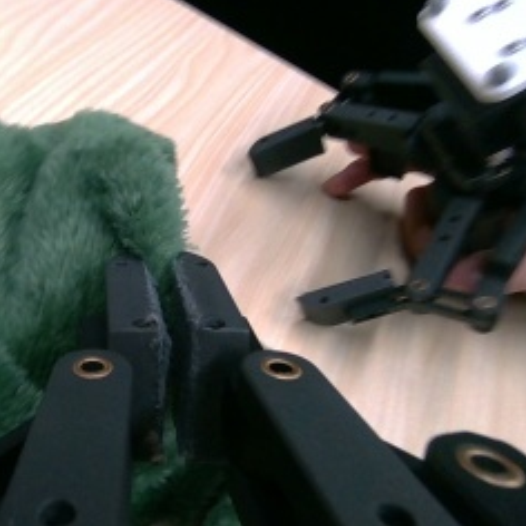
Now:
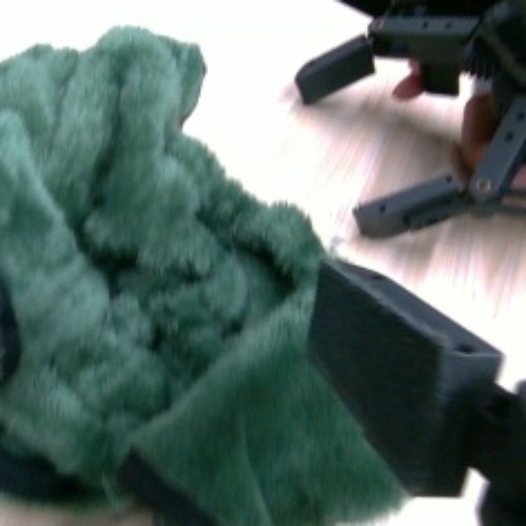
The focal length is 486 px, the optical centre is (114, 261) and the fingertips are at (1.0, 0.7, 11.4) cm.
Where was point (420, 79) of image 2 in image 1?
[368, 162]
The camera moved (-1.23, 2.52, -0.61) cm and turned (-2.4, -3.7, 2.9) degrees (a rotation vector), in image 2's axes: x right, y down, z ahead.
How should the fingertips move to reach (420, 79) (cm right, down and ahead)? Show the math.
In image 1: (368, 162)
Lens distortion: small
With the camera's turn undone = (368, 162) rotated by (2.4, 3.7, -2.9) degrees = (406, 122)
Parallax in y = 122 − 79 = 43 px
Pixels from centre = 122 − 261 = -139 px
Depth = (focal length × move down − pixels from centre × move ahead) ÷ parallax = (486 × 2.52 − (-139) × (-0.61)) ÷ 43 = (1224.72 − 84.79) ÷ 43 = 1139.93 ÷ 43 = 26.5 cm
Right of the camera ≈ 16.9 cm
Down from the camera ≈ -10.1 cm
From the fingertips = (right, down, depth) − fingertips = (16.9, -10.1, 26.5) − (1.0, 0.7, 11.4) = (15.9, -10.8, 15.1) cm
Between the fingers? no
